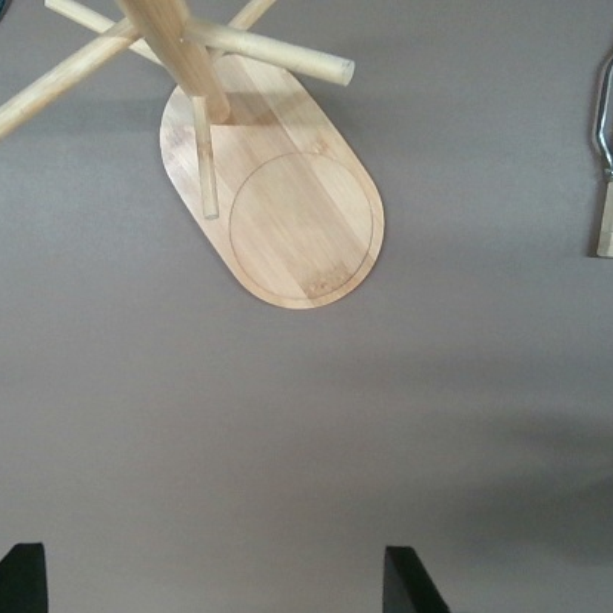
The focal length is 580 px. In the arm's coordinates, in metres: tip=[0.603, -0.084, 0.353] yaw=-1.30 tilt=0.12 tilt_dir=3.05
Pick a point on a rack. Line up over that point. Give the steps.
Rack: pixel (276, 193)
Going straight down, the gripper lands at: (256, 350)
Offset right in the picture: about 0.019 m
Offset up in the picture: about 0.135 m
Picture right, in the arm's axes = (cos(yaw), sin(yaw)) = (cos(-1.30), sin(-1.30)) = (0.267, -0.964)
Picture up, in the arm's axes = (-sin(yaw), cos(yaw)) = (0.964, 0.267)
Move = offset right * picture right + offset up * picture up = 0.019 * (0.267, -0.964) + 0.135 * (0.964, 0.267) = (0.135, 0.018) m
Target = tip + move = (0.603, -0.084) + (0.135, 0.018) = (0.738, -0.066) m
Length of the move = sqrt(0.135^2 + 0.018^2) = 0.136 m
Lined up before the move (within 0.02 m)? 0.136 >= 0.02, so no
